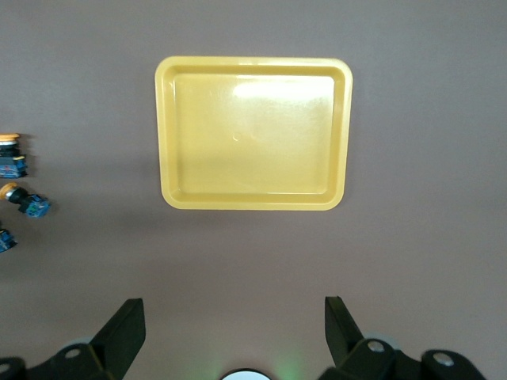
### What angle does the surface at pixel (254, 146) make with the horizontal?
approximately 0°

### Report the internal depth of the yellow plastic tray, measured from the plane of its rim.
approximately 26 mm

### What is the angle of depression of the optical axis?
approximately 77°

